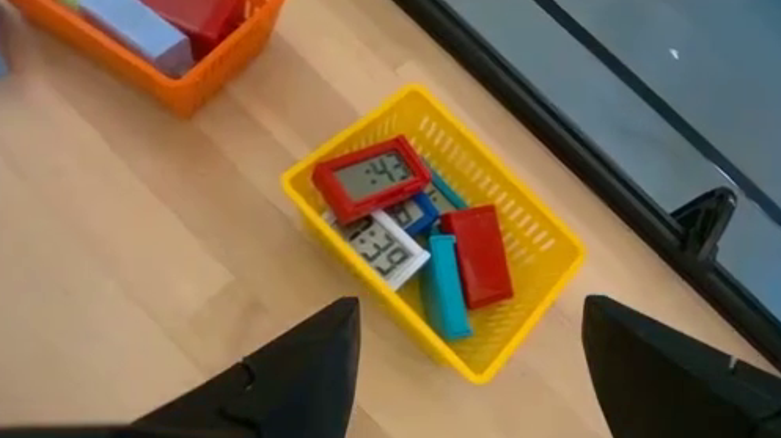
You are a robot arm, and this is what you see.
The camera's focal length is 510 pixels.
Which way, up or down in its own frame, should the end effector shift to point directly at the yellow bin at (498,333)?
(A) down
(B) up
(A) down

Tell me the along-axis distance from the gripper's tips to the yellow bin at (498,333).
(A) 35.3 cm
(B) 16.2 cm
(B) 16.2 cm

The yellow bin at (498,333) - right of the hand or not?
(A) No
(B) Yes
(B) Yes

